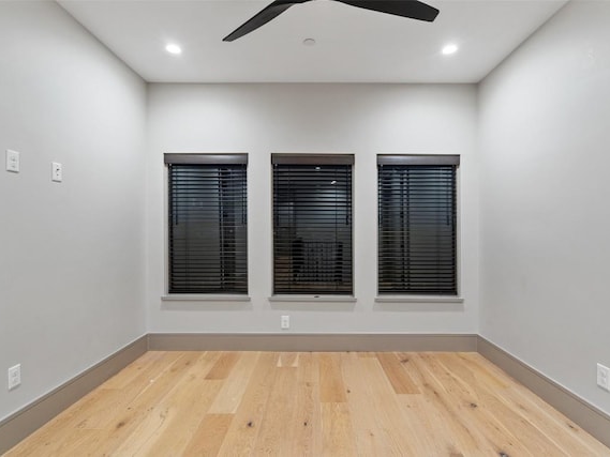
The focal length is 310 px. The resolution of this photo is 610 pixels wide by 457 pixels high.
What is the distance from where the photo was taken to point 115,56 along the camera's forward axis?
2.69 m

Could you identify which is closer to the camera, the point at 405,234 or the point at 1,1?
the point at 1,1

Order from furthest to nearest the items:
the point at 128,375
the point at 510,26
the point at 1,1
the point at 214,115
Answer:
the point at 214,115 > the point at 128,375 > the point at 510,26 > the point at 1,1

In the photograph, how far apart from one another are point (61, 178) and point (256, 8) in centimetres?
173

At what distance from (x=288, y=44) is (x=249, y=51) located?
0.35 meters

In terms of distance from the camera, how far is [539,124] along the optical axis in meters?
2.23

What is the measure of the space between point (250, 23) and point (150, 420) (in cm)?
251

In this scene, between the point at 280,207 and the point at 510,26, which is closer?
the point at 510,26

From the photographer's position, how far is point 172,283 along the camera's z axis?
10.7 feet

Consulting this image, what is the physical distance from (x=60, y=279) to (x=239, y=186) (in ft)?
5.41

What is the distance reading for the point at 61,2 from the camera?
210 cm

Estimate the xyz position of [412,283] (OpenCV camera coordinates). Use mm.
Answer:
(1109, 562, 3174)

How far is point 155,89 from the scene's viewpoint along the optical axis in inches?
125

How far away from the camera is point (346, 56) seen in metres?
2.62

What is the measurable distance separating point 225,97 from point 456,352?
3.41m

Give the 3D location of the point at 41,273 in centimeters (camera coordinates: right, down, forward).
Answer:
(-164, 28, 199)

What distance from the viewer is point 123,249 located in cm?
282

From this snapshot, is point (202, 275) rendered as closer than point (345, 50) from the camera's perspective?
No

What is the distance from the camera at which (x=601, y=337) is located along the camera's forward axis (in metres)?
1.75

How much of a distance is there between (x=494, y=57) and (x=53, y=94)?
3.34 m

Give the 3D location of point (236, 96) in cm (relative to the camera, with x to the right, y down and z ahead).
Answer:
(-68, -132, 314)

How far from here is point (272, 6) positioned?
67.0 inches

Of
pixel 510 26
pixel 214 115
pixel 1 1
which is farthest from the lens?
pixel 214 115
